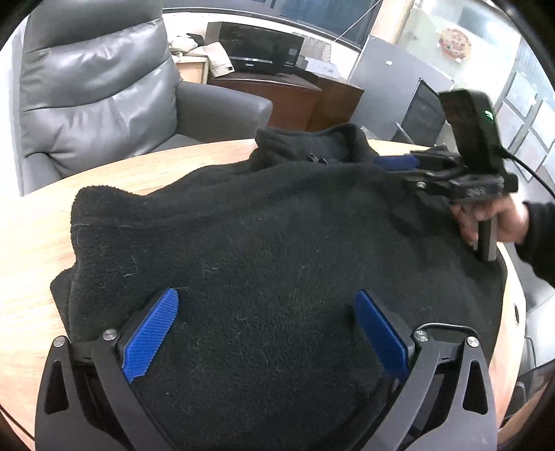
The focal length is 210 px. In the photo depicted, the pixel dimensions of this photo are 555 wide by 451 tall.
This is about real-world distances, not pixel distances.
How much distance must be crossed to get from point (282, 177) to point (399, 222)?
0.443 feet

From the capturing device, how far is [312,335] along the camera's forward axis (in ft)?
0.402

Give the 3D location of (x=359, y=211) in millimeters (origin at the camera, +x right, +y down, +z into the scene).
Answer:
(88, -17, 194)

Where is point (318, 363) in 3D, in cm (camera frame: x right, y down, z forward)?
(3.2, 8.6, 11.6)

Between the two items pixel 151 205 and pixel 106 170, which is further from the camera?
pixel 106 170

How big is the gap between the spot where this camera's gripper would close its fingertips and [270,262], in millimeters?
19

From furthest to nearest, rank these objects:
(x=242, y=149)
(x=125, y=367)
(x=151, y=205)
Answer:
(x=242, y=149)
(x=151, y=205)
(x=125, y=367)

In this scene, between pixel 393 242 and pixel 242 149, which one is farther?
pixel 242 149

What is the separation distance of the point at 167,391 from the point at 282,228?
138mm

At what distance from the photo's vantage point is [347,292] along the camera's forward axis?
0.460 feet

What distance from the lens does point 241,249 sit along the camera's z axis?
14.6 centimetres

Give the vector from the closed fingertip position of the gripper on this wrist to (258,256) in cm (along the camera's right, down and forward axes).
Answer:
(-0.7, -1.6, 1.5)

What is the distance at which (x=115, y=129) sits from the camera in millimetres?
504

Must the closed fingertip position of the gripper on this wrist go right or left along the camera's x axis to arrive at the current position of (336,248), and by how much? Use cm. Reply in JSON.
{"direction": "right", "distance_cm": 5.4}

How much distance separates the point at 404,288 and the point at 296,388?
0.122 m

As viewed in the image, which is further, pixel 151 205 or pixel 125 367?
pixel 151 205

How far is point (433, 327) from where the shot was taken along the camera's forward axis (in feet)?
0.434

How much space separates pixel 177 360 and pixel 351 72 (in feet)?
7.152

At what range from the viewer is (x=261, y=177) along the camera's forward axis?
7.32 inches

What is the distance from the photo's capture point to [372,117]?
1.534m

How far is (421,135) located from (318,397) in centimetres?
152.7

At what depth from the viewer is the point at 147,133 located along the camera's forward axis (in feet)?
2.015

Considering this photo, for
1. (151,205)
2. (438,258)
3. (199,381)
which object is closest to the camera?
(199,381)

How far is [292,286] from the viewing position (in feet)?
0.452

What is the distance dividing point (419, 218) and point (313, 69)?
138.5cm

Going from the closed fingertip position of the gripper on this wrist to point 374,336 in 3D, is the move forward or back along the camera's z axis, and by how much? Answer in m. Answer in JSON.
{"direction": "back", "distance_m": 0.043}

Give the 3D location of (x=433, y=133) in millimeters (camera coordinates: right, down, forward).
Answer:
(1125, -653, 1036)
